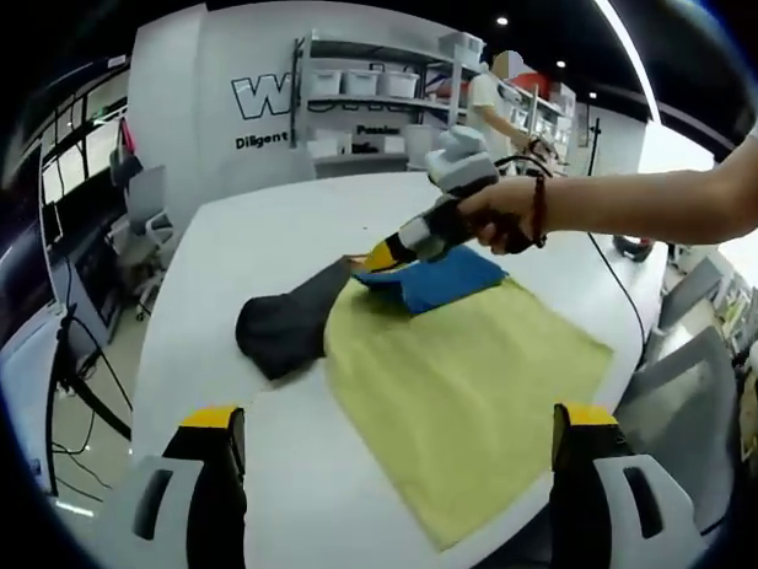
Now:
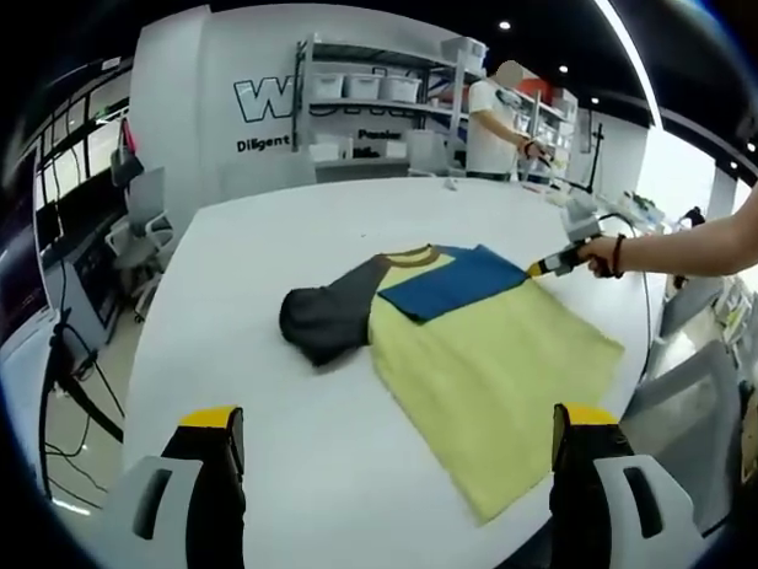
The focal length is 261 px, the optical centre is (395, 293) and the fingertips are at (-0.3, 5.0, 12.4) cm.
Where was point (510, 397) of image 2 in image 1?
[486, 406]
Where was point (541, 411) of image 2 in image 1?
[519, 423]
